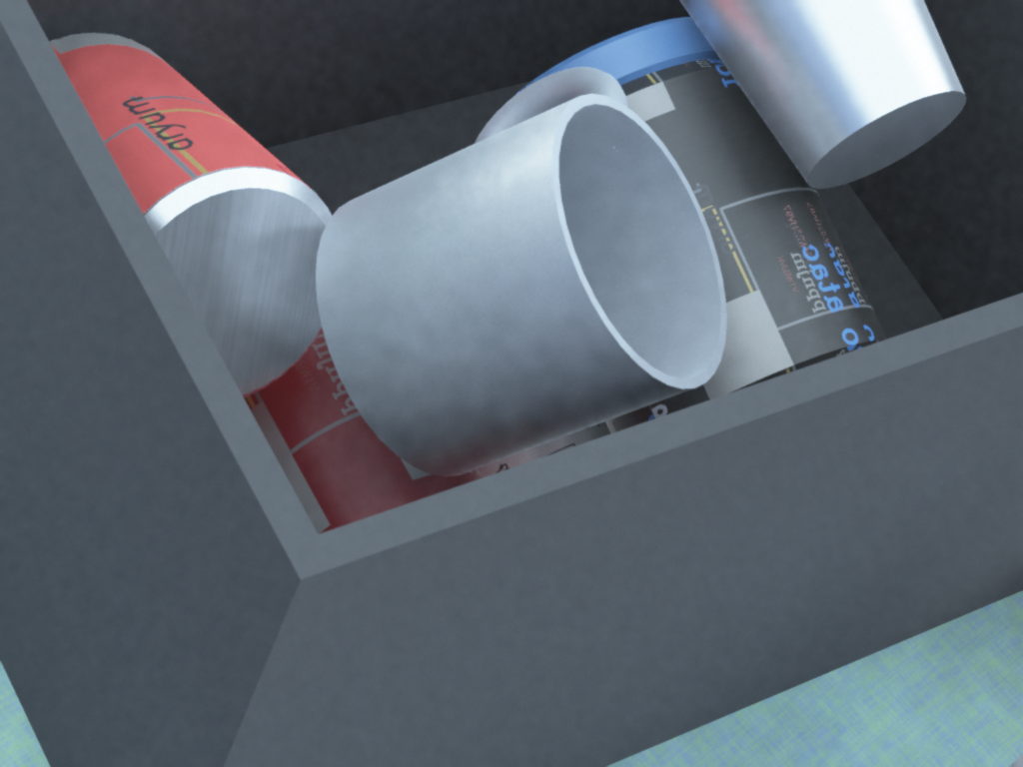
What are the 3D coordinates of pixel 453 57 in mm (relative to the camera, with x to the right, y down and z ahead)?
(-21, -116, 857)

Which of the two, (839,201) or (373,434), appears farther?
(839,201)

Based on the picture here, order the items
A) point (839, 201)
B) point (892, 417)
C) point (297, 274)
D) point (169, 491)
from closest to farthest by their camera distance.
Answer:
point (169, 491)
point (892, 417)
point (297, 274)
point (839, 201)

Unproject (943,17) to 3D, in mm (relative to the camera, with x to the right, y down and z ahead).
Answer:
(151, -128, 842)

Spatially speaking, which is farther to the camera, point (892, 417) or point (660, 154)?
point (660, 154)

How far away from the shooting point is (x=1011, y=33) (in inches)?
32.11

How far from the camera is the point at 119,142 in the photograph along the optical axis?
66.8 centimetres

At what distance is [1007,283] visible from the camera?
0.852 metres

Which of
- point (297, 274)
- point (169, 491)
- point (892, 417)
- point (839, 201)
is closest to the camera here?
point (169, 491)

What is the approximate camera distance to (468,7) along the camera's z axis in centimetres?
83.5

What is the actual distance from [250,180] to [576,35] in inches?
10.37

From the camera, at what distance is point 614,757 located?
29.29 inches

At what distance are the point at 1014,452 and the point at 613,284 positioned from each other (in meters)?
0.124

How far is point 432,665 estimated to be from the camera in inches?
23.06

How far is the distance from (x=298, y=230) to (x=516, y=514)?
0.544 feet

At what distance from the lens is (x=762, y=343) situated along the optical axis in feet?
2.278

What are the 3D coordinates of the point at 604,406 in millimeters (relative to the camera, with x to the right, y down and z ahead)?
(25, 6, 644)

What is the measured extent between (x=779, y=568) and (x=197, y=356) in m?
0.208

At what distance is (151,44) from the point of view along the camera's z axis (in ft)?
2.497

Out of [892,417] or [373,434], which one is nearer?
[892,417]

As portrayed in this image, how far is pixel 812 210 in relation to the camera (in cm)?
72.1

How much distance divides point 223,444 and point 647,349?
0.200 metres

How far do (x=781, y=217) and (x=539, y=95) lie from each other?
80 millimetres
